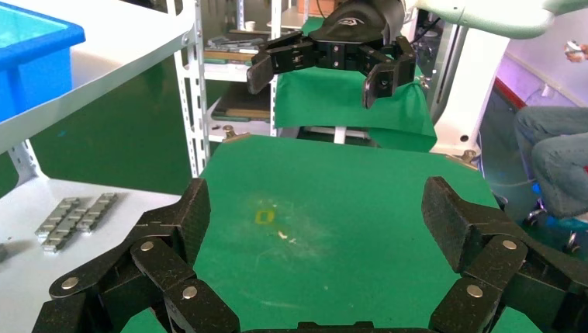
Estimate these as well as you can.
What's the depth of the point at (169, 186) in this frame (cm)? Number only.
183.5
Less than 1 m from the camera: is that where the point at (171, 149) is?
No.
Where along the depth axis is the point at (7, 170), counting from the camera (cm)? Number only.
189.1
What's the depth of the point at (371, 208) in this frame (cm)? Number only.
62.1
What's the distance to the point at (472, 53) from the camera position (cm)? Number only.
163.2
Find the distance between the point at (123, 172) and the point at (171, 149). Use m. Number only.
0.325
